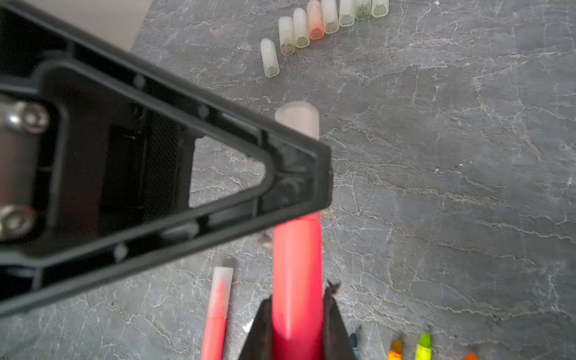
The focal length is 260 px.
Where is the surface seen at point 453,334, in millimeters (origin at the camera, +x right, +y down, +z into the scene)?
(101, 87, 163)

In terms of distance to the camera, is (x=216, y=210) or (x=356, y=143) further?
(x=356, y=143)

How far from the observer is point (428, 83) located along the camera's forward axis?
0.681 ft

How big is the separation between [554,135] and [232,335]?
26.4cm

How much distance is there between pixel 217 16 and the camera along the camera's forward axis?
1.087 ft

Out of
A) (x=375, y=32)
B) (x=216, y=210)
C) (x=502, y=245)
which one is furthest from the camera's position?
(x=375, y=32)

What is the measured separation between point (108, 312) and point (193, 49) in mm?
286

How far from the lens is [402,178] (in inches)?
7.74

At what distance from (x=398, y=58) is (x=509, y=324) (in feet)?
0.63

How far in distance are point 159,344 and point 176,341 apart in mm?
18

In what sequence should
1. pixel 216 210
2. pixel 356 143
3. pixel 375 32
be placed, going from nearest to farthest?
pixel 216 210 → pixel 356 143 → pixel 375 32

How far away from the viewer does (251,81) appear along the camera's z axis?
280mm

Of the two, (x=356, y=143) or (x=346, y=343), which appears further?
(x=356, y=143)

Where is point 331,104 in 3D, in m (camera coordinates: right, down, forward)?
(0.040, -0.065, 0.236)

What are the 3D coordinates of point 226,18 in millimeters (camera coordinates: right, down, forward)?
(-76, -190, 323)

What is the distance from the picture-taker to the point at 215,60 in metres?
0.31

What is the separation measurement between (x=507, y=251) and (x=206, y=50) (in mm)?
342

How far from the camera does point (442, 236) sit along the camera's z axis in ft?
0.58

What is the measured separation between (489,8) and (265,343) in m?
0.28

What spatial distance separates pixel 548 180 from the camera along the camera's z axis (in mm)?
163

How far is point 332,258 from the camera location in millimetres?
201

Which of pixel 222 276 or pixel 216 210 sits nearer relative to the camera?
pixel 216 210

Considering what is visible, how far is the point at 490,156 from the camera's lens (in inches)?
7.02
